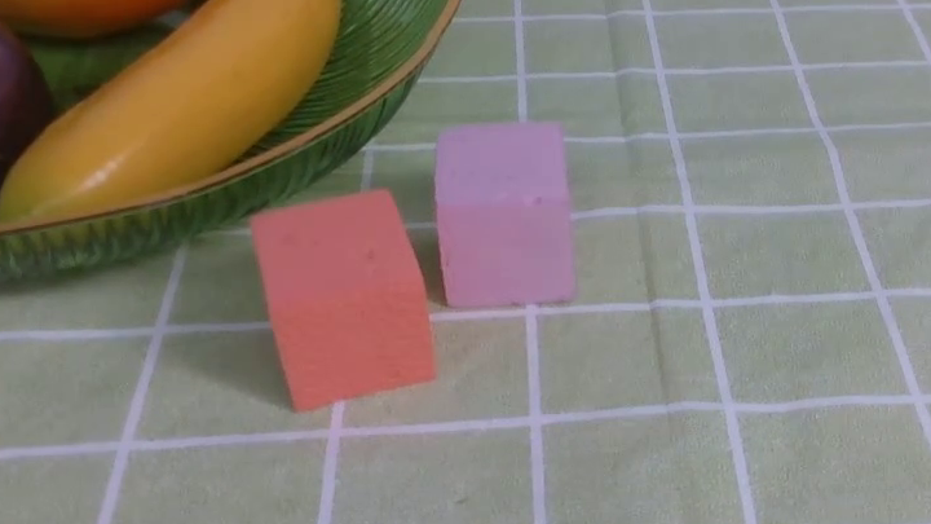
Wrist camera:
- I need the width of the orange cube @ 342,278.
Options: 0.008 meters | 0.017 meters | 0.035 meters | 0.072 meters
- 0.035 meters
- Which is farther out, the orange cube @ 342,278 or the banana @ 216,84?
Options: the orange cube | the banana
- the banana
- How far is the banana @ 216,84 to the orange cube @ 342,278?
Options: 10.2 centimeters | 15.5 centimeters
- 10.2 centimeters
